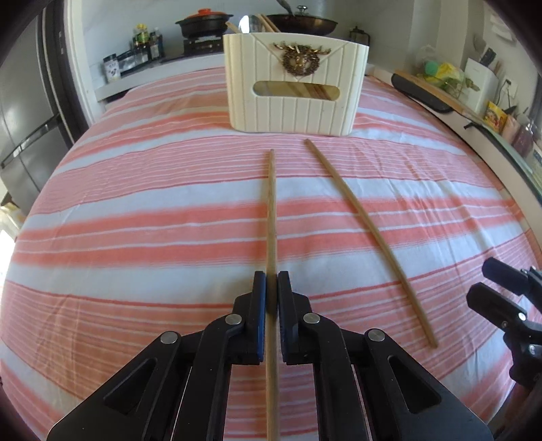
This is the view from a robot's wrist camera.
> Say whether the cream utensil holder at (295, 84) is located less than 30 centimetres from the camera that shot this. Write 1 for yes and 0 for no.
1
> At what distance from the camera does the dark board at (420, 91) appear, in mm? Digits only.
382
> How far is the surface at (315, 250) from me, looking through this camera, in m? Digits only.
0.139
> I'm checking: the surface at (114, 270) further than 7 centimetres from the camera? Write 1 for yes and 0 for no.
1
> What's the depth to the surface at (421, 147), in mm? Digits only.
247
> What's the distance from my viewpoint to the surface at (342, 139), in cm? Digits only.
23.2
